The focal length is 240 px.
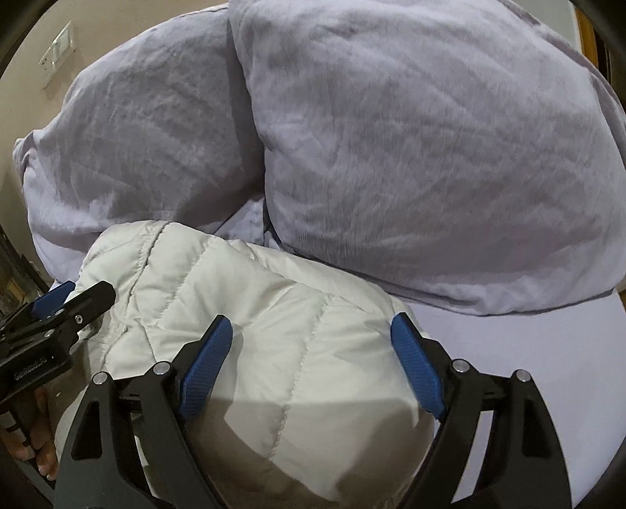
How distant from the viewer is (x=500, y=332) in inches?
6.85

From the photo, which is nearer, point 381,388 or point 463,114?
point 381,388

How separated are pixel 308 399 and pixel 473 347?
6.97 inches

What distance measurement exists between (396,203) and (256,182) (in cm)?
15.9

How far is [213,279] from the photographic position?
122mm

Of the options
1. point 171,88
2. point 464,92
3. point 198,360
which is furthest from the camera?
point 171,88

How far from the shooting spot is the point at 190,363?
73mm

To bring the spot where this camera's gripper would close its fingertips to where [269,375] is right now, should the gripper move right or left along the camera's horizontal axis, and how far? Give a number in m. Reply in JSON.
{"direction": "left", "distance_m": 0.020}

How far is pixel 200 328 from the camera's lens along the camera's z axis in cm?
10.7

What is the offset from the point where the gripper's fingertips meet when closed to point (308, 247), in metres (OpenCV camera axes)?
(-0.005, -0.043, 0.092)

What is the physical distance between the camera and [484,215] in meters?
0.138

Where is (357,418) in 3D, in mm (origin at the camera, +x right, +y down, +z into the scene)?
(17, 62, 75)

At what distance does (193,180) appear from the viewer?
20.7 cm

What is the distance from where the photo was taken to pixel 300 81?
0.447ft

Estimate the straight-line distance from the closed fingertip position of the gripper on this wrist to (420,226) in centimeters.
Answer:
10.0

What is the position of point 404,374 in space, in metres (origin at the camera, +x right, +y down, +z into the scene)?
(0.040, 0.052, 0.090)

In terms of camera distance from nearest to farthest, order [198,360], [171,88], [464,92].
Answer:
1. [198,360]
2. [464,92]
3. [171,88]

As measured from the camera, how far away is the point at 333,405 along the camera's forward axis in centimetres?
7.9

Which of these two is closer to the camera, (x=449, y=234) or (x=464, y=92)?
(x=464, y=92)

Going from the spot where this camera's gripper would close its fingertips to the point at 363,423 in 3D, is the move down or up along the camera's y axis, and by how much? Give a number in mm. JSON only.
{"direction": "down", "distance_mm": 27}

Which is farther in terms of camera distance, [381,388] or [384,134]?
[384,134]

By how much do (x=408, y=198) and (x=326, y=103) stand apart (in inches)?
3.32

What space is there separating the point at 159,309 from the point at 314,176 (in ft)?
0.444

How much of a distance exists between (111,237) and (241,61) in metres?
0.187

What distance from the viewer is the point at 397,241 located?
0.175 m

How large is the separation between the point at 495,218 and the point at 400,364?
126 millimetres

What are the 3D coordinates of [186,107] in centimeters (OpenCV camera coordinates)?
(-11.8, -13.8, 17.2)
